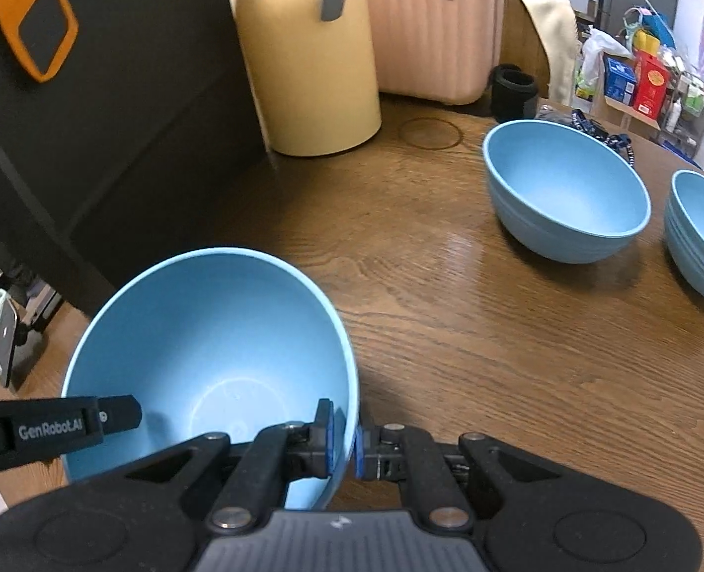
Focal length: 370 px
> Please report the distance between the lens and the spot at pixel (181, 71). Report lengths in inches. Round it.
Roughly 9 inches.
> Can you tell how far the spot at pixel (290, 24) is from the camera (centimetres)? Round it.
Roughly 27 centimetres.
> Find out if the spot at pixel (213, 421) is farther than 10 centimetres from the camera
Yes.
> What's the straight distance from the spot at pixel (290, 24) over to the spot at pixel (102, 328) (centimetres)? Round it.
Roughly 29 centimetres.
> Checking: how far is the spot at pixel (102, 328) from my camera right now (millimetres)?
Roughly 151 millimetres.
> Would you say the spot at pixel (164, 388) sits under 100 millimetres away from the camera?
No.
